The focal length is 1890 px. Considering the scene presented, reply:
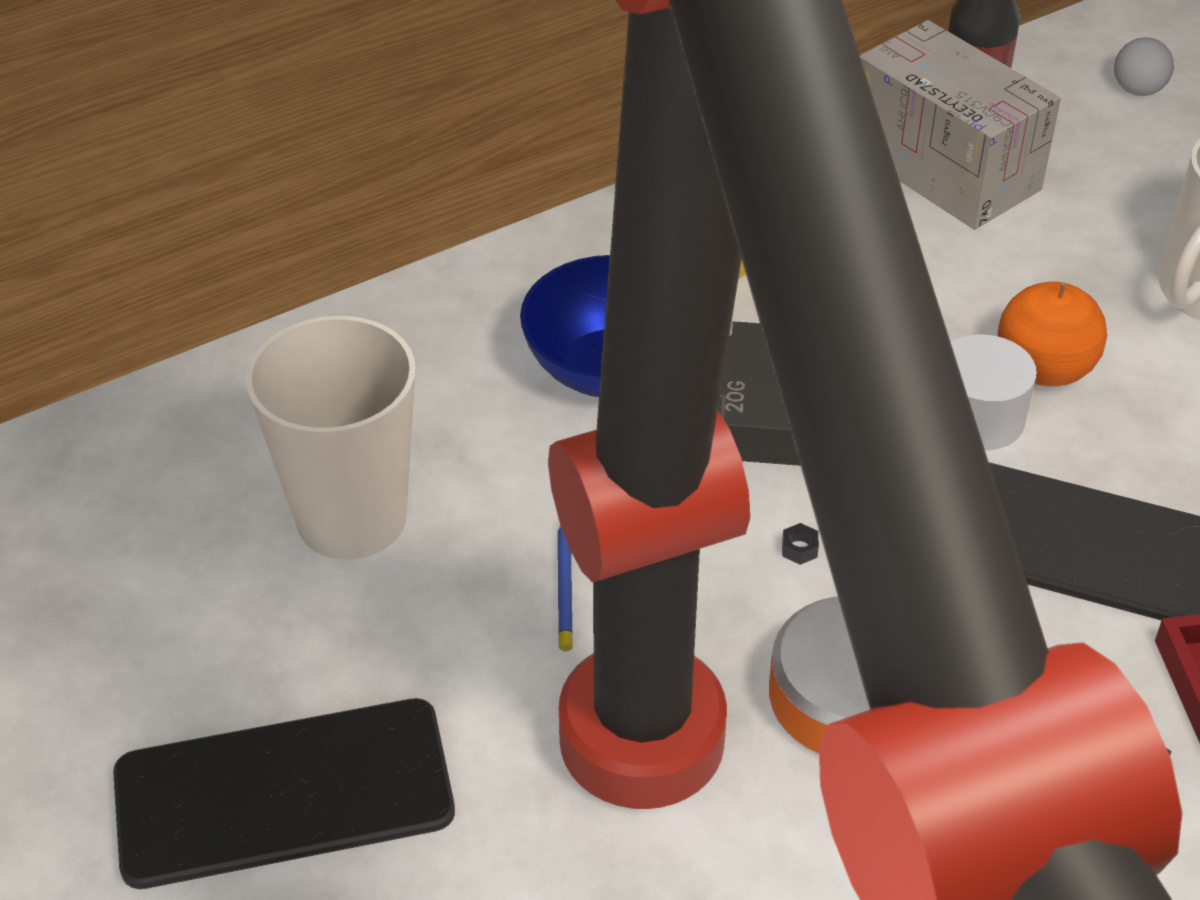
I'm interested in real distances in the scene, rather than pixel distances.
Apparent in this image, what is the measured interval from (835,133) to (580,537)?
325mm

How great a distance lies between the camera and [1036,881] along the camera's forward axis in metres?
0.452

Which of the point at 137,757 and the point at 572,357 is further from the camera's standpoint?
the point at 572,357

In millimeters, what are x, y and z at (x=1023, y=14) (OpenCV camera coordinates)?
(617, -635, 2752)

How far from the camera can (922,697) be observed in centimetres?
47.1

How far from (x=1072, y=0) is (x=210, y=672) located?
215.5 cm

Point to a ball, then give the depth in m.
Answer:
(1143, 66), 1.302 m

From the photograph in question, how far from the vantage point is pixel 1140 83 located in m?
1.308

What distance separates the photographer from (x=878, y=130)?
0.527 metres

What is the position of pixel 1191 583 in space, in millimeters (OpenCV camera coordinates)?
(316, 71, 1008)

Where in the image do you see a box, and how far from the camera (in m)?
(960, 123), 1.190 m

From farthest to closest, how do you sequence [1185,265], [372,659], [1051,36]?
[1051,36] → [1185,265] → [372,659]

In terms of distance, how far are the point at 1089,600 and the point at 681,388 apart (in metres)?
0.383

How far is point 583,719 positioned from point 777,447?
232 mm

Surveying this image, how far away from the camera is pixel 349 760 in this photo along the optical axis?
0.931 metres

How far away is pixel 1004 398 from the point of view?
106.2 centimetres

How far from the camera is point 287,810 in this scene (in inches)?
35.85

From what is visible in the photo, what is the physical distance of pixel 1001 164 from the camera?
1.201 meters

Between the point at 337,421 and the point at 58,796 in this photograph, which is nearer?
the point at 58,796
